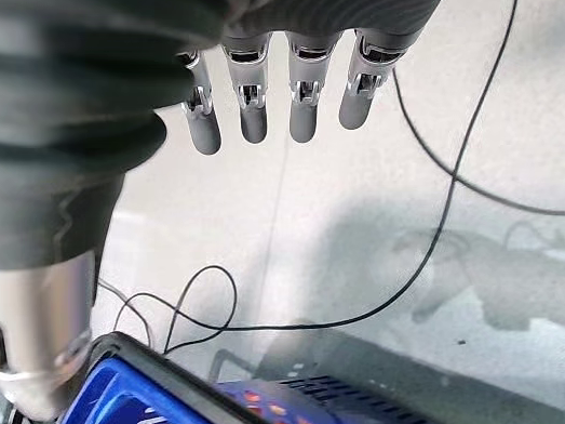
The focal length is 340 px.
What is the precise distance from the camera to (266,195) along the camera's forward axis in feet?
2.247

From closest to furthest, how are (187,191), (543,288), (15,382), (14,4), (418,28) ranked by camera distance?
1. (14,4)
2. (15,382)
3. (418,28)
4. (543,288)
5. (187,191)

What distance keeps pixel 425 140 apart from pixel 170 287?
60.9cm

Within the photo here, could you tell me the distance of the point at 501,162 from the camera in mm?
462

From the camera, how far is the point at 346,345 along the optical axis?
510 mm

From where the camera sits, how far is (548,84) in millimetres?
453

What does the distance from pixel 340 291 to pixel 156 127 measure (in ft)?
1.667

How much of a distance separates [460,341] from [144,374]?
37.1cm

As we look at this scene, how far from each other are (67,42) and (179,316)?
0.766 metres

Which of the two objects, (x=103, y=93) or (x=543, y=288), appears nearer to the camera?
(x=103, y=93)

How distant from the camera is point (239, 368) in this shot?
2.023 feet

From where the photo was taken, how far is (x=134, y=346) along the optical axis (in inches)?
10.87

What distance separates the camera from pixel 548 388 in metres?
0.377

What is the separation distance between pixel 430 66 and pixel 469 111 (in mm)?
105

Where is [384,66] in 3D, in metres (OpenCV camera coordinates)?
(0.038, -0.054, 0.130)

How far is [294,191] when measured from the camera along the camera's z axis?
2.114ft

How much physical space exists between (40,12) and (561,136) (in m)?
0.545

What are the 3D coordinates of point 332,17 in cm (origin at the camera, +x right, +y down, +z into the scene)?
(1.1, -4.4, 8.0)

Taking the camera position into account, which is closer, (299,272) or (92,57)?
(92,57)

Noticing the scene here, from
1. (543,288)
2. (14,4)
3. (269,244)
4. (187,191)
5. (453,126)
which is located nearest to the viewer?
(14,4)

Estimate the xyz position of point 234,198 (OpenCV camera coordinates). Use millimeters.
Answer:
(-102, -30, 736)

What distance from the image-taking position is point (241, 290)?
2.163 ft

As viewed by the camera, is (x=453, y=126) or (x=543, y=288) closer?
(x=543, y=288)
